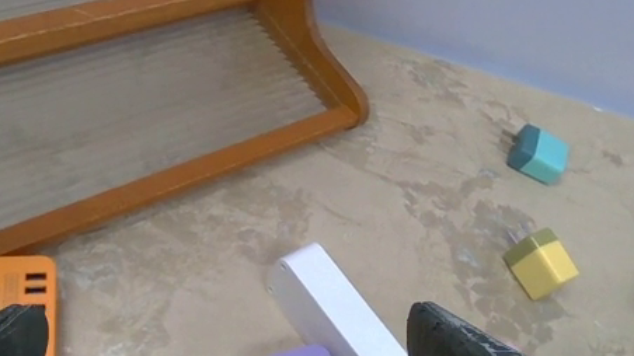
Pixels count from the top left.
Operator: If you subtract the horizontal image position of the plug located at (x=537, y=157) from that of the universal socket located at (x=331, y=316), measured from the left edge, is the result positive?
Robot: no
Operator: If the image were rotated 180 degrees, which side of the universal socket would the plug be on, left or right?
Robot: left
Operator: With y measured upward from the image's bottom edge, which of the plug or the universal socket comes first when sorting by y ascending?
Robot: the universal socket
